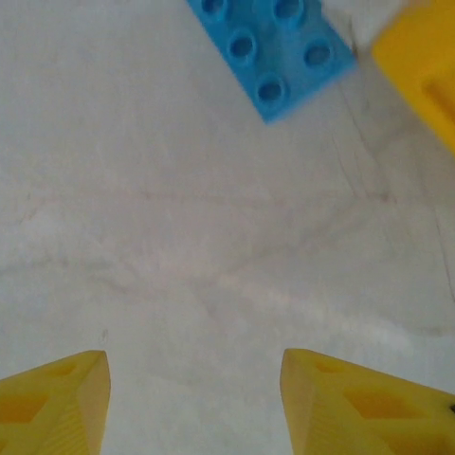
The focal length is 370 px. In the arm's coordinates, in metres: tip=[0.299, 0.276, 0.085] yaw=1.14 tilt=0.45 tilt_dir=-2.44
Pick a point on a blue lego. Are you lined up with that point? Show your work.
Blue lego: at (283, 52)
Where the gripper would land: (262, 267)
Offset right in the image ~ 0.009 m
Offset up in the image ~ 0.079 m
Image right, in the arm's axes = (cos(yaw), sin(yaw)) = (cos(1.14), sin(1.14)) = (0.418, 0.909)
Image up, in the arm's axes = (-sin(yaw), cos(yaw)) = (-0.909, 0.418)
Move = offset right * image right + offset up * image up = 0.009 * (0.418, 0.909) + 0.079 * (-0.909, 0.418) = (-0.068, 0.041) m
New position = tip + move = (0.299, 0.276) + (-0.068, 0.041) = (0.231, 0.317) m
Distance to move = sqrt((-0.068)**2 + 0.041**2) = 0.079 m
Lined up (within 0.02 m)? 0.079 >= 0.02, so no
